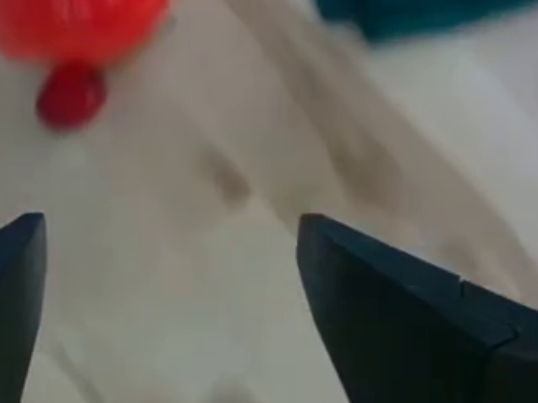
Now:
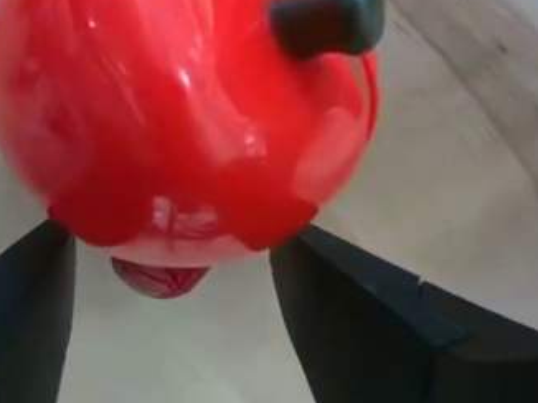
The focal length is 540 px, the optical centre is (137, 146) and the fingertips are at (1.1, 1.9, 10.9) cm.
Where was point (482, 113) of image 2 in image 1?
[254, 39]
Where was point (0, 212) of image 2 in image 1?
out of view
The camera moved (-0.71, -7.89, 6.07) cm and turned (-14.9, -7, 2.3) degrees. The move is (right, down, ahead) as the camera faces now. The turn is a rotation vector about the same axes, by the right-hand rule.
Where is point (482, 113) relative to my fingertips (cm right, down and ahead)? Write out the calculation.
In image 1: (254, 39)
Lens distortion: small
Without the rotation = (254, 39) rotated by (14.9, 7, -2.3) degrees = (333, -133)
Disparity in y = -133 - 113 = -246 px
Pixels from centre = -133 - 146 = -279 px
Depth = (focal length * move down - pixels from centre * move ahead) / disparity = (540 * (-7.89) - (-279) * 6.07) / (-246) = (-4260.6 - (-1693.53)) / (-246) = -2567.07 / (-246) = 10.4 cm
Right of the camera = (x - centre x) * depth / focal length = (482 - 137) * 10.4 / 540 = 6.6 cm
Down from the camera = (y - centre y) * depth / focal length = (113 - 146) * 10.4 / 540 = -0.6 cm
From the fingertips = (right, down, depth) - fingertips = (6.6, -0.6, 10.4) - (1.1, 1.9, 10.9) = (5.5, -2.5, -0.5) cm
Would the fingertips close on that exact spot? no
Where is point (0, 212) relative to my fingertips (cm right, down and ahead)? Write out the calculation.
In image 1: out of view, so can't triangulate
Estimated depth ≈ 12.3 cm
Right of the camera = (x - centre x) * depth / focal length = (0 - 137) * 12.3 / 540 = -3.1 cm
Down from the camera = (y - centre y) * depth / focal length = (212 - 146) * 12.3 / 540 = 1.5 cm
From the fingertips = (right, down, depth) - fingertips = (-3.1, 1.5, 12.3) - (1.1, 1.9, 10.9) = (-4.2, -0.4, 1.4) cm
Would the fingertips close on that exact spot? maybe
